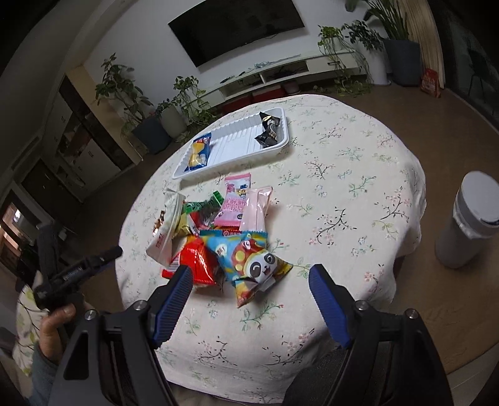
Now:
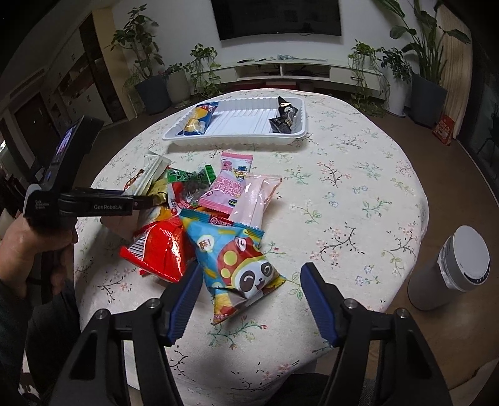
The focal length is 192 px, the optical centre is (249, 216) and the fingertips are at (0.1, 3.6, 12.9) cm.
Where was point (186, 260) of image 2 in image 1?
[211, 266]
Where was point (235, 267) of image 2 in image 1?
[244, 261]
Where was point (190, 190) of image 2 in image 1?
[206, 215]
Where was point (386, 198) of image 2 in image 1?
[370, 174]
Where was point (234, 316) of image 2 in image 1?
[257, 302]
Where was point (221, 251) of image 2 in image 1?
[233, 253]
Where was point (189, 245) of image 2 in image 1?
[212, 255]
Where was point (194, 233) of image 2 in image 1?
[212, 245]
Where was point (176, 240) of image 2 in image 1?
[200, 253]
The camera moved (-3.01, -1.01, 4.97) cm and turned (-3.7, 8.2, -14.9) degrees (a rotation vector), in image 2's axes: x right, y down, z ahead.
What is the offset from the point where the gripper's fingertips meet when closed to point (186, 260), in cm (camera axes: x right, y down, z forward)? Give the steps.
Match in image 1: (211, 266)
Lens distortion: small
With the camera's turn undone = (211, 266) rotated by (3.7, -8.2, 14.9) degrees = (172, 240)
Parallax in y = 240 − 260 = -20 px
Pixels from centre = 240 − 216 = 24 px
Depth = (focal length × move down − pixels from centre × move ahead) / parallax = (192 × (-1.01) − 24 × 4.97) / (-20) = (-193.92 − 119.28) / (-20) = -313.2 / (-20) = 15.7 cm
Right of the camera ≈ -5.4 cm
Down from the camera ≈ 3.8 cm
From the fingertips = (right, down, depth) − fingertips = (-5.4, 3.8, 15.7) − (0.1, 3.6, 12.9) = (-5.5, 0.2, 2.8) cm
If I closed now, would that point be between the fingertips? no
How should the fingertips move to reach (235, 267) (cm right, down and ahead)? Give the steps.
Match in image 1: (244, 261)
Lens distortion: small
With the camera's turn undone = (244, 261) rotated by (3.7, -8.2, 14.9) degrees = (207, 243)
Parallax in x = 207 − 235 = -28 px
Pixels from centre = 207 − 249 = -42 px
Depth = (focal length × move right − pixels from centre × move ahead) / parallax = (192 × (-3.01) − (-42) × 4.97) / (-28) = (-577.92 − (-208.74)) / (-28) = -369.18 / (-28) = 13.2 cm
Right of the camera = (x − centre x) × depth / focal length = (235 − 249) × 13.2 / 192 = -1.0 cm
Down from the camera = (y − centre y) × depth / focal length = (267 − 216) × 13.2 / 192 = 3.5 cm
From the fingertips = (right, down, depth) − fingertips = (-1.0, 3.5, 13.2) − (0.1, 3.6, 12.9) = (-1.1, -0.1, 0.3) cm
If I closed now, would that point be between the fingertips? yes
